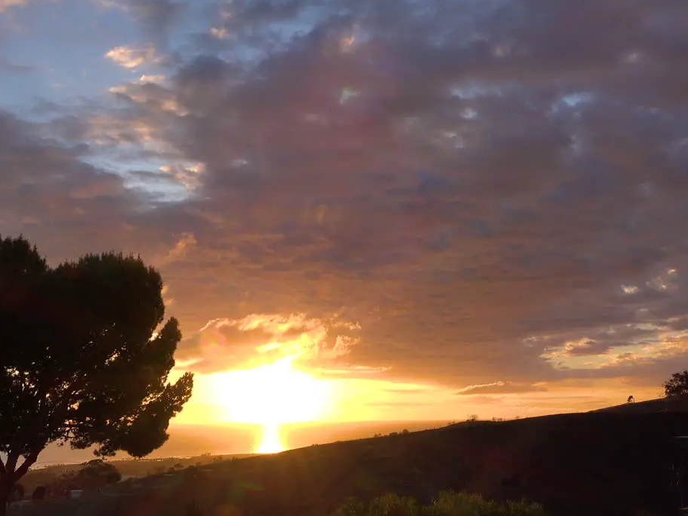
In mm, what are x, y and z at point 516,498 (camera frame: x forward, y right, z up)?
(34999, 8418, -11795)

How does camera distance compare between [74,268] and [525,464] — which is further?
[525,464]

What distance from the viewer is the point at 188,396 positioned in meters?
29.9

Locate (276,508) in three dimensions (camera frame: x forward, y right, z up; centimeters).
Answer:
(3515, -342, -1263)

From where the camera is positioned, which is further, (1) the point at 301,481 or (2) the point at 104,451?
(1) the point at 301,481

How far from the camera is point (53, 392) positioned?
26.6m

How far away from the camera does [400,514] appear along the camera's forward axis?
64.9ft

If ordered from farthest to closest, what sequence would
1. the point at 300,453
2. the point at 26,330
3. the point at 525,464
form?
1. the point at 300,453
2. the point at 525,464
3. the point at 26,330

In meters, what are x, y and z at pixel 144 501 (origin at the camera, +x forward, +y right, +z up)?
(37.21, -10.75, -13.12)

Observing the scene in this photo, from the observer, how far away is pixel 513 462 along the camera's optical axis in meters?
40.9

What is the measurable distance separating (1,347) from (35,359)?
1.32 m

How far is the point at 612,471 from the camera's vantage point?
126 ft

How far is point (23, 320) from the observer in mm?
24715

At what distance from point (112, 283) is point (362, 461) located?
74.2 ft

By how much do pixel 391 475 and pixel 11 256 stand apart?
24.2 m

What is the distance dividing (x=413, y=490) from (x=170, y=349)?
52.8ft

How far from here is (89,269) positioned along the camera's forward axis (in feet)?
89.8

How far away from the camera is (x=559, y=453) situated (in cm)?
4167

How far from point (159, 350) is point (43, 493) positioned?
22471mm

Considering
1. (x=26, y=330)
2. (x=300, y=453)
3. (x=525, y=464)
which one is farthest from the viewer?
(x=300, y=453)

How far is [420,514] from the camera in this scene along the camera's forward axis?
66.7 ft

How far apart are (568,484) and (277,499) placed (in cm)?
1521

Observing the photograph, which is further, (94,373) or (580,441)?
(580,441)
